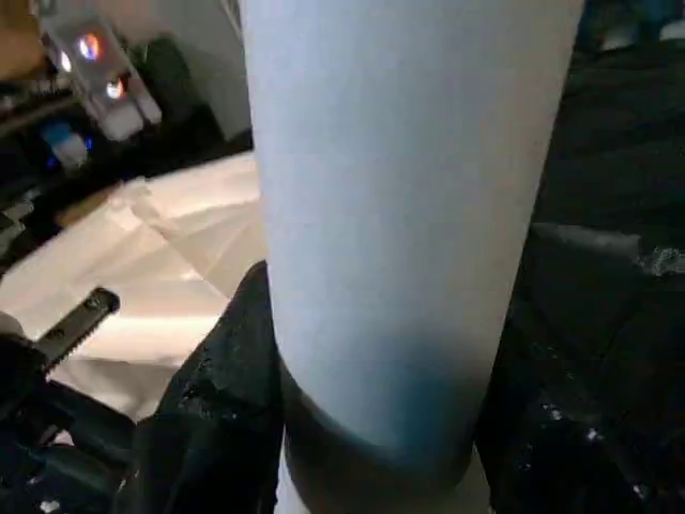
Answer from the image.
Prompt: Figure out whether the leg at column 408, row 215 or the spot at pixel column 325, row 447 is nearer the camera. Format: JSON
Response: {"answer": "leg at column 408, row 215"}

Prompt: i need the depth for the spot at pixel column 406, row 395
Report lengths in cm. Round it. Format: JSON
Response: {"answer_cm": 6}

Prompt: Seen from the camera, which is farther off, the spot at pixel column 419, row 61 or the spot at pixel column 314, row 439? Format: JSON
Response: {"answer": "spot at pixel column 314, row 439"}

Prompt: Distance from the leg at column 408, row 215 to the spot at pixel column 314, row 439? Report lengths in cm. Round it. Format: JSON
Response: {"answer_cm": 4}

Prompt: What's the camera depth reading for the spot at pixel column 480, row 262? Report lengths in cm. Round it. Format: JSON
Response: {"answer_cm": 6}

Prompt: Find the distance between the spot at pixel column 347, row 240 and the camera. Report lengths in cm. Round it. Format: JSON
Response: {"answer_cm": 5}

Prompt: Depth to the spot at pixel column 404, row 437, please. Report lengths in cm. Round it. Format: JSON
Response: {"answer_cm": 7}

